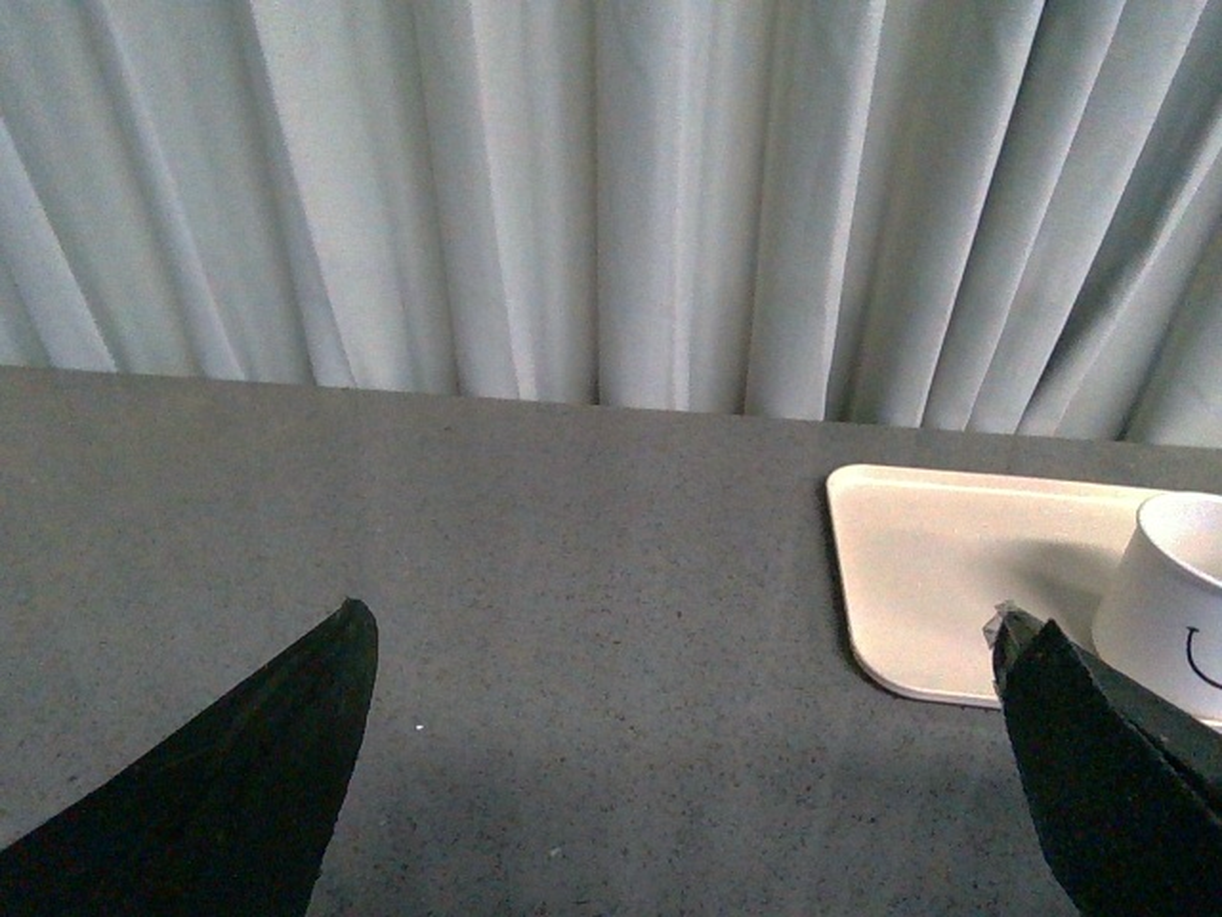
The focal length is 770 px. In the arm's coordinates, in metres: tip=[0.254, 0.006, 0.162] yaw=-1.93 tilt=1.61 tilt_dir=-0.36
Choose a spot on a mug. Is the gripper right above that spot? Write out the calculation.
Mug: at (1156, 631)
Spot straight below the gripper: below the picture
Gap right in the picture ≈ 0.272 m
Gap up in the picture ≈ 0.217 m
Picture right, in the arm's axes = (cos(yaw), sin(yaw)) = (cos(-1.93), sin(-1.93)) = (-0.352, -0.936)
Picture up, in the arm's axes = (-sin(yaw), cos(yaw)) = (0.936, -0.352)
Move = gap right × picture right + gap up × picture up = 0.272 × (-0.352, -0.936) + 0.217 × (0.936, -0.352) = (0.107, -0.331) m
Goal = tip + move = (0.254, 0.006) + (0.107, -0.331) = (0.361, -0.325) m
Distance to move = √(0.107² + (-0.331)²) = 0.348 m
Lined up (within 0.02 m)? 0.348 ≥ 0.02, so no
